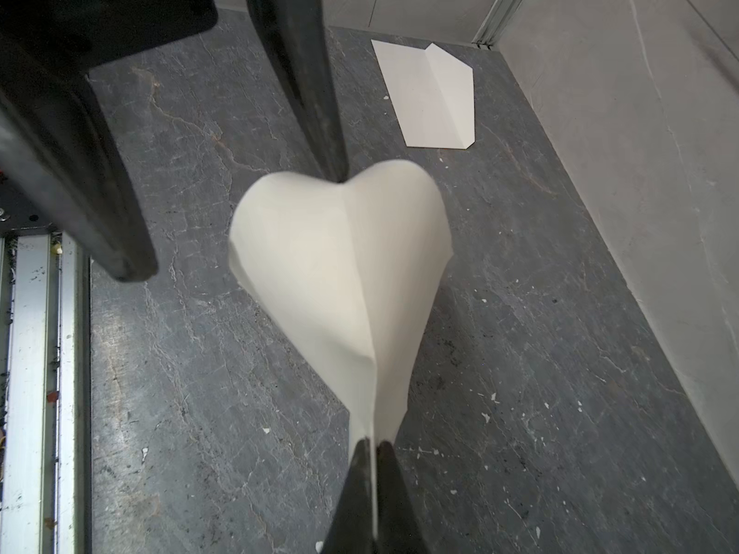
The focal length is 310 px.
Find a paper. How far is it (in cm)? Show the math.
Pixel: (428, 79)
Endpoints: (389, 94), (473, 94)
Size in the image = 473 - 389 = 84 px
Actual size ≈ 13.9 cm
Distance = focal length · actual size / size in the image = 310 · 13.9 / 84 = 51.3 cm
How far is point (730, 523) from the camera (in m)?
0.403
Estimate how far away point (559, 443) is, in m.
0.365
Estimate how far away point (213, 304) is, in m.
0.301
